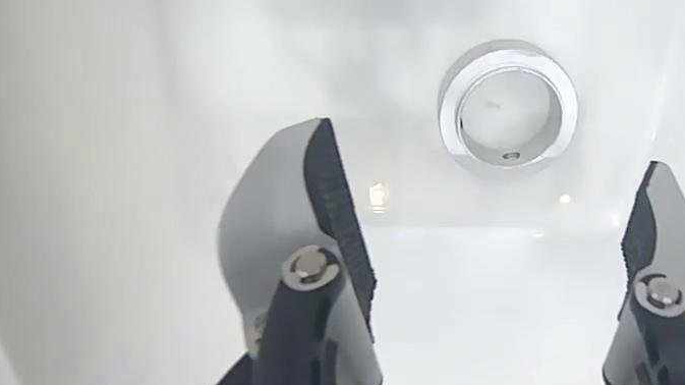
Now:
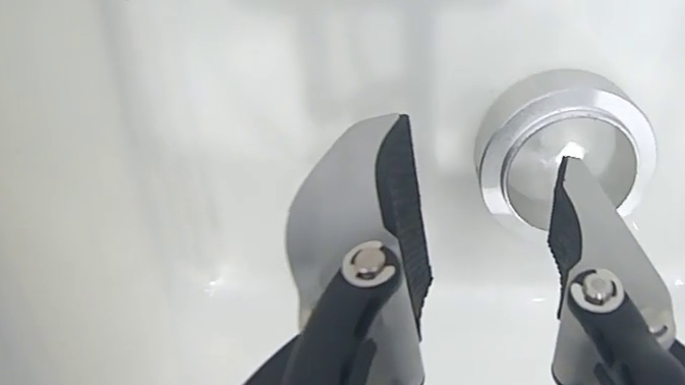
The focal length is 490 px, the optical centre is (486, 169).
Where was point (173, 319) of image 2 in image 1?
[194, 255]
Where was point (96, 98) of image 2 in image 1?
[145, 63]
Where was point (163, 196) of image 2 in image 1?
[192, 144]
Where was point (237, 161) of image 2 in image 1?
[251, 114]
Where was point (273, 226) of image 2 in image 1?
hidden
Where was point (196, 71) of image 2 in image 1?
[222, 42]
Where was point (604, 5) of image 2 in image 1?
out of view
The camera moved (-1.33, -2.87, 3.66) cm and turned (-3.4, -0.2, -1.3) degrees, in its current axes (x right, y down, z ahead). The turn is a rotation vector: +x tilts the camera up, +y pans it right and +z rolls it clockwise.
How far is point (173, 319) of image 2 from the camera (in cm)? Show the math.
Match in image 1: (194, 255)
Lens distortion: too large to triangulate
Estimated depth ≈ 15.6 cm
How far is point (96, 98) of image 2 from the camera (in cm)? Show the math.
Match in image 1: (145, 63)
Lens distortion: too large to triangulate
Estimated depth ≈ 11.8 cm
